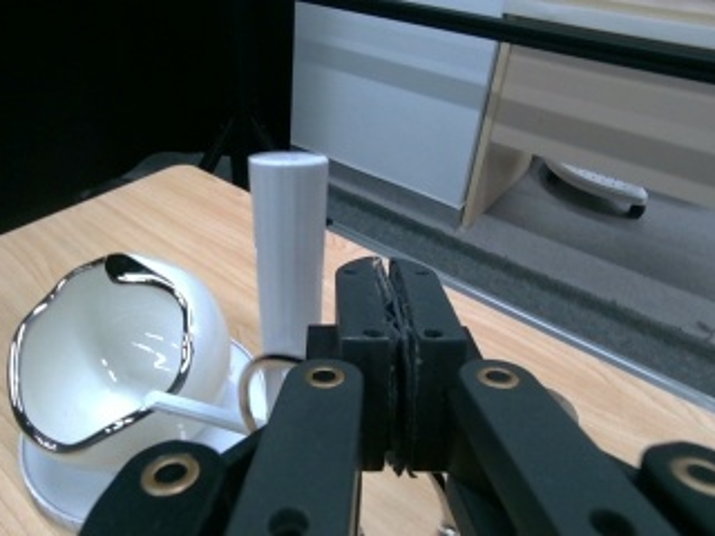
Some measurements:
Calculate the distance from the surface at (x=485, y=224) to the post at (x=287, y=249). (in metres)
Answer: 1.642
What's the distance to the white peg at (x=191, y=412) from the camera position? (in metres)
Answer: 0.179
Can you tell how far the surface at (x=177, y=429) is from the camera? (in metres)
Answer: 0.282
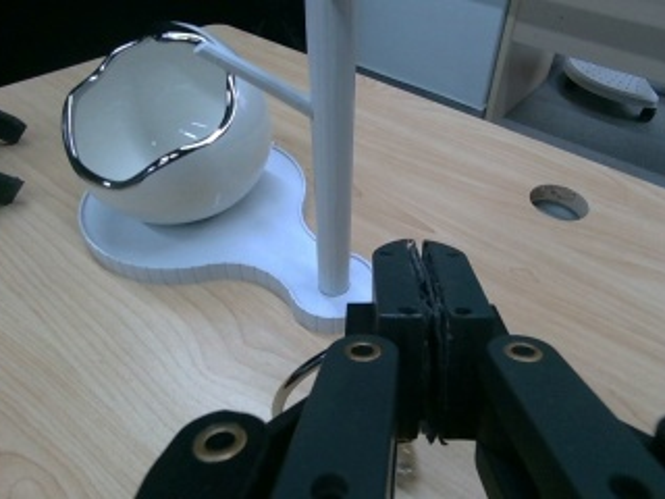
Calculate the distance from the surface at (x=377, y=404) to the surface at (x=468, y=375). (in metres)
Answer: 0.025
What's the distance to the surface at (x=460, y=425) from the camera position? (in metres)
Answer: 0.078
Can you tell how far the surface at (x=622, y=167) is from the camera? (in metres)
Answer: 1.415
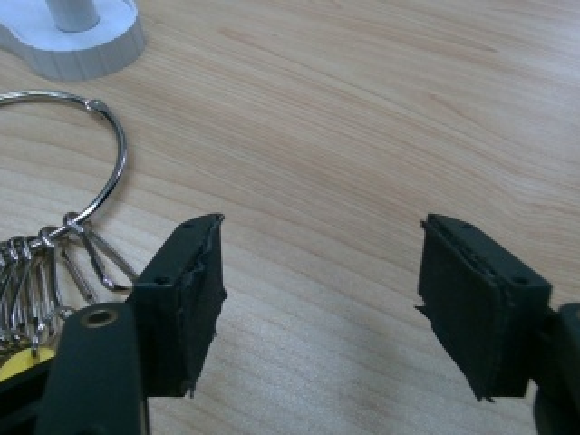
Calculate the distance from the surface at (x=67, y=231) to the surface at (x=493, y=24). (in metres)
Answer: 0.251
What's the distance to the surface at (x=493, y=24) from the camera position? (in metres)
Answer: 0.232
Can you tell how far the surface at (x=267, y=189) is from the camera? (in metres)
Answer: 0.156
